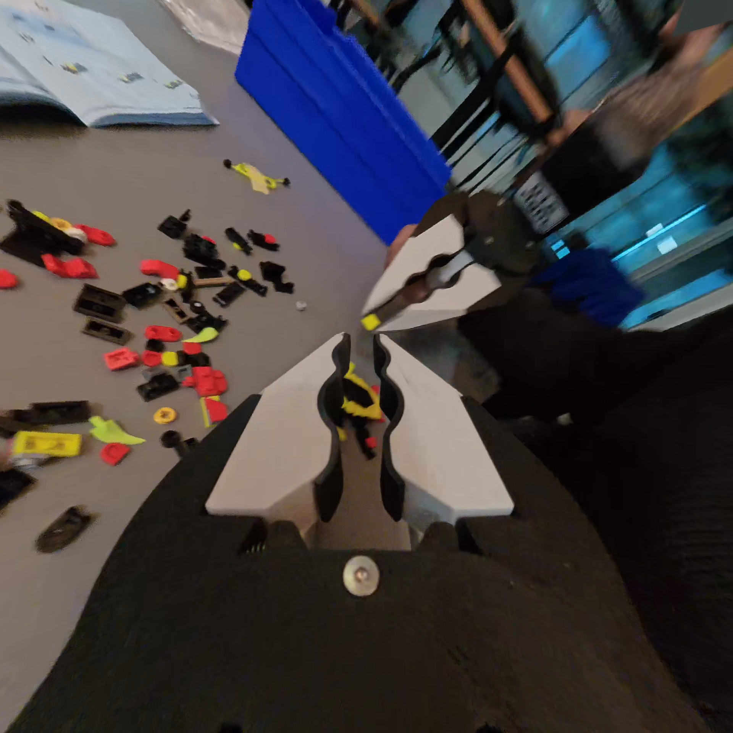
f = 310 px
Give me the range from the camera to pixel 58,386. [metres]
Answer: 0.126 metres
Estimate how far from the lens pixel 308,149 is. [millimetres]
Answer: 386 millimetres
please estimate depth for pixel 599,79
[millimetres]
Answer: 4078 millimetres
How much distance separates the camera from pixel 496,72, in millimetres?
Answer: 1217 millimetres
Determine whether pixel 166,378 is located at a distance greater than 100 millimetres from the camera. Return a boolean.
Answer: true
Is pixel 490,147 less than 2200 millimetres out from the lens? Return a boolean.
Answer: false
